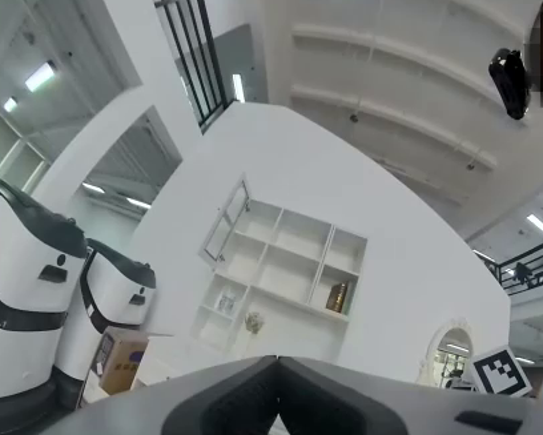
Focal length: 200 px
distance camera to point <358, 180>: 6.7 ft.
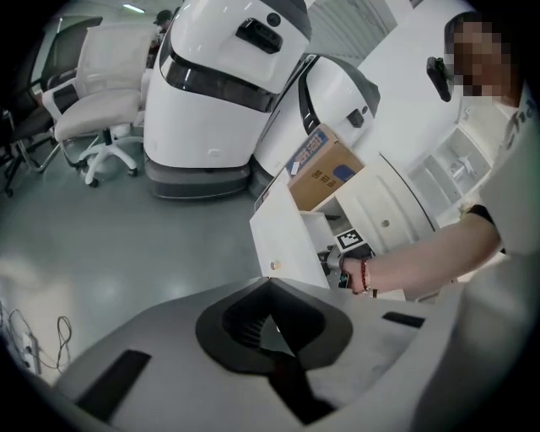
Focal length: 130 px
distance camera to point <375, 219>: 1.1 ft.
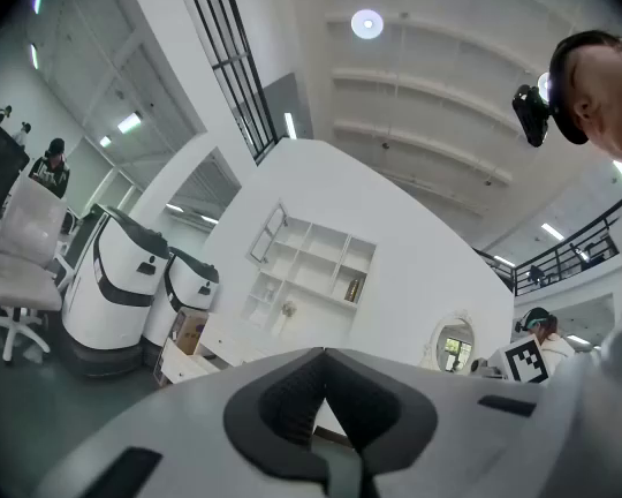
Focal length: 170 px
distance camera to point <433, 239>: 5.9 ft.
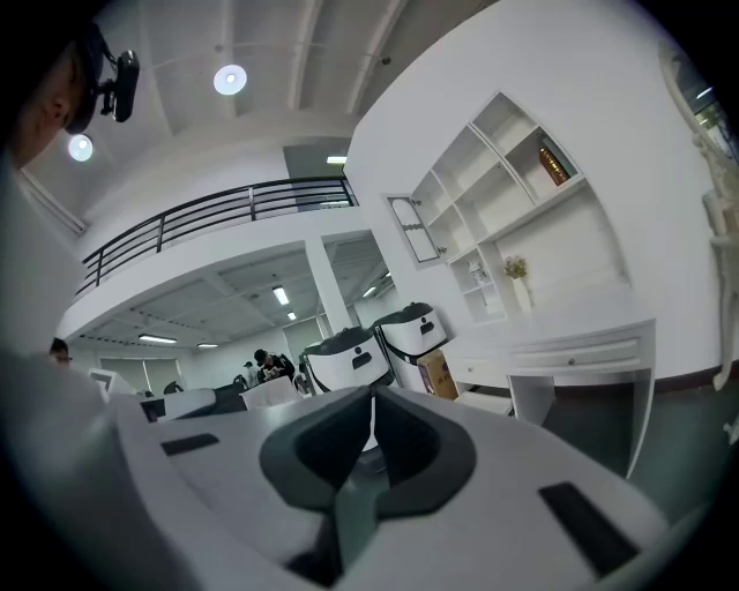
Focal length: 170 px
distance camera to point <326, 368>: 3.7 ft.
